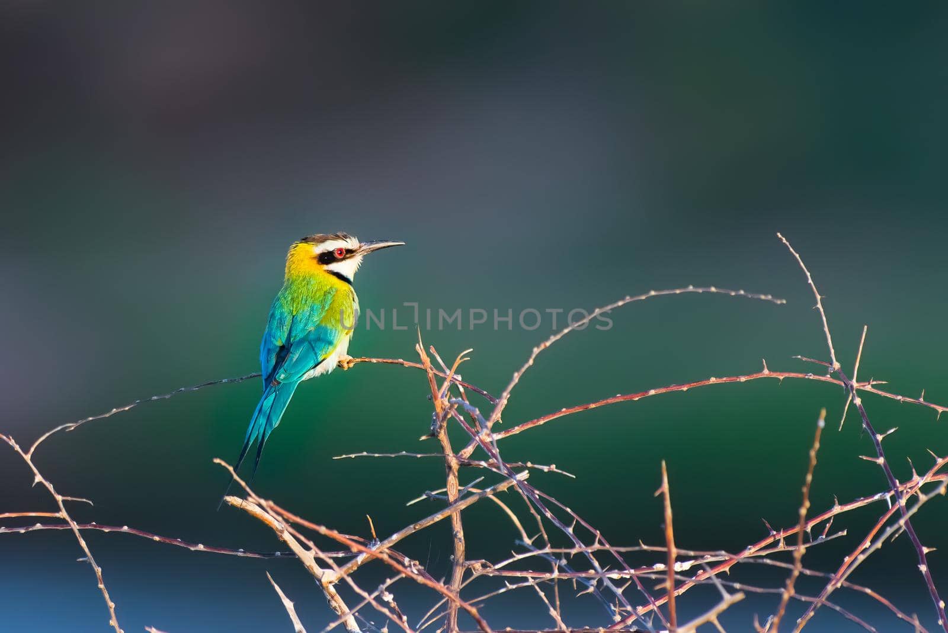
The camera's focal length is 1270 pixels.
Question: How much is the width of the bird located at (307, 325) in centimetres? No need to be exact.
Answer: 5

